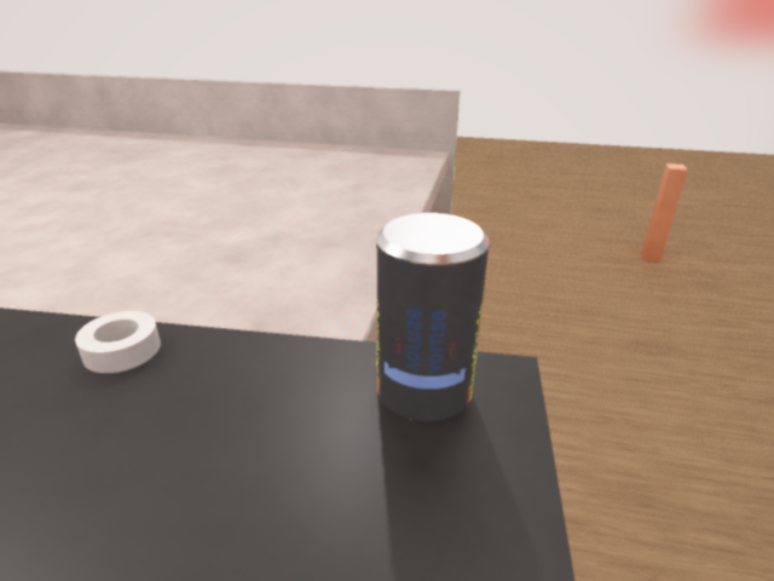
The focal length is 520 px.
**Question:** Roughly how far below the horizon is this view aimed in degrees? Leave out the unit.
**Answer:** 30

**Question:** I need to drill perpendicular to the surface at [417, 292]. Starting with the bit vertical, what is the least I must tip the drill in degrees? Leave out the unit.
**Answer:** 90

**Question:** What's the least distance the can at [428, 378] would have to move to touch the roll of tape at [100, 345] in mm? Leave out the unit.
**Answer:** 177

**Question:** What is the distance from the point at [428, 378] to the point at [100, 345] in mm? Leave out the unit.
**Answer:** 243

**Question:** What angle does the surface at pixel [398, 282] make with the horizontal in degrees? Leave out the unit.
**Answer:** 90

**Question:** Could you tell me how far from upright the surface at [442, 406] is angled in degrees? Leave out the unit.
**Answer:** 0

